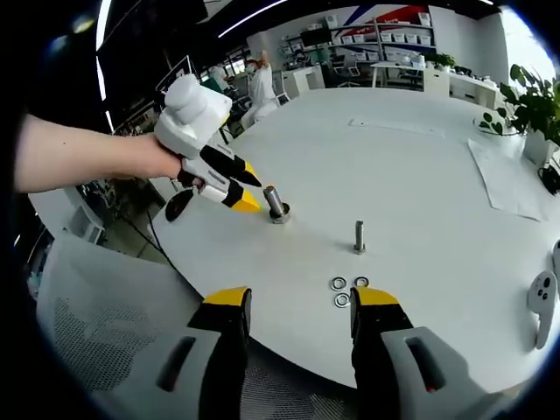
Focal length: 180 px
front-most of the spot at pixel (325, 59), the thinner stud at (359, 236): the thinner stud at (359, 236)
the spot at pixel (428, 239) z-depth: 0.216 m
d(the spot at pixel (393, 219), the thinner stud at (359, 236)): 0.088 m
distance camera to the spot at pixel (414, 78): 2.632 m
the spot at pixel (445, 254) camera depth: 0.190 m
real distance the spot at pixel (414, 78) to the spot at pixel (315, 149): 4.286 m
